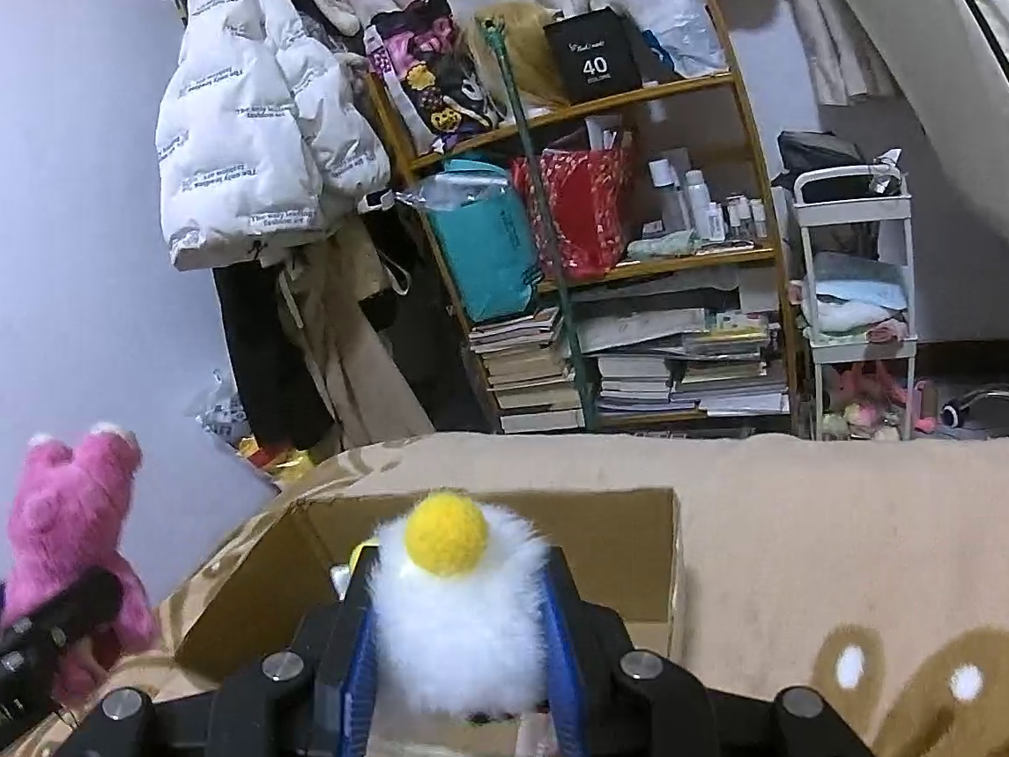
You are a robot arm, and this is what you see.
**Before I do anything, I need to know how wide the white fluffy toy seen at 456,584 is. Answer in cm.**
Best guess: 3.3 cm.

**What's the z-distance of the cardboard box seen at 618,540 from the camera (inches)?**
The camera is 10.8 in from the cardboard box seen at 618,540.

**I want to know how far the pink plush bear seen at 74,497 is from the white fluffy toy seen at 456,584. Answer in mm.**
Roughly 152 mm in a straight line.

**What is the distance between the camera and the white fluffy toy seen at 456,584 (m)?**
The white fluffy toy seen at 456,584 sits about 0.102 m away.

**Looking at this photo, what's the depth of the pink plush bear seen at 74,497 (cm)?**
16.1 cm or so.

